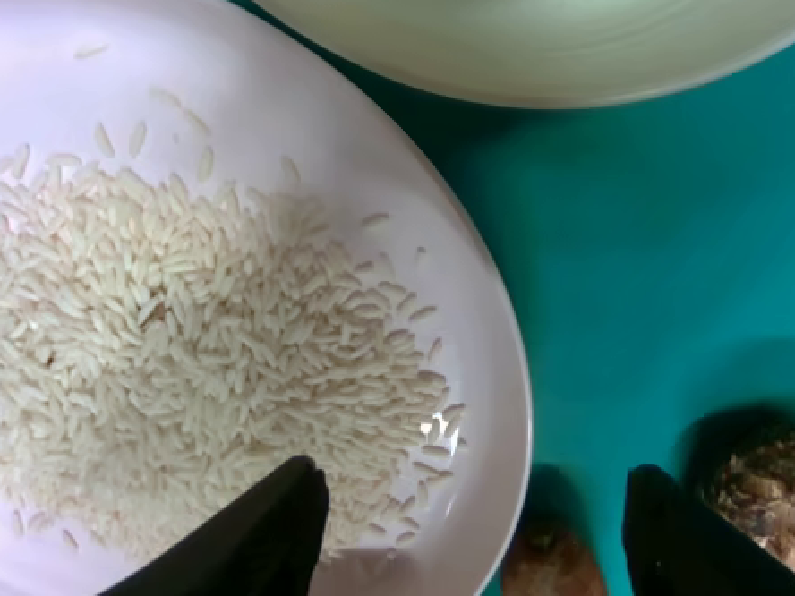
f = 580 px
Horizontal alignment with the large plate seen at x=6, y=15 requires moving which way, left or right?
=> Left
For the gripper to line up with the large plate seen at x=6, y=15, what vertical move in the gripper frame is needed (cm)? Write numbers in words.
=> Up by seven centimetres
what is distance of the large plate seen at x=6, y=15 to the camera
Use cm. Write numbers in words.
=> Ten centimetres
